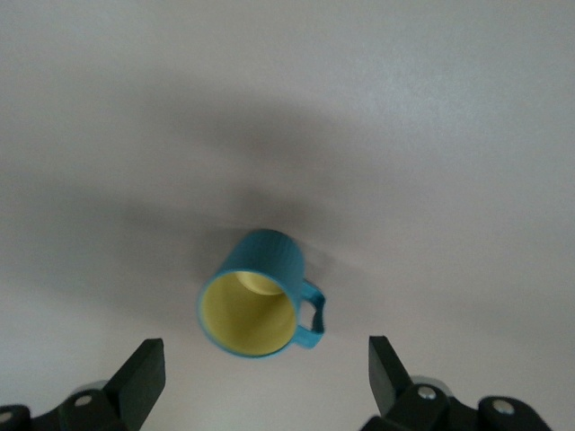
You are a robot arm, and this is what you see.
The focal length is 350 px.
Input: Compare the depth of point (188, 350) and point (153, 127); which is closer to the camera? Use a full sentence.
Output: For point (188, 350) versus point (153, 127), closer to the camera is point (153, 127).
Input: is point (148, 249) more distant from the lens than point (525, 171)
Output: yes
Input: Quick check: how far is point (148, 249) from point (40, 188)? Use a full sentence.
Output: The distance from point (148, 249) to point (40, 188) is 130 millimetres.
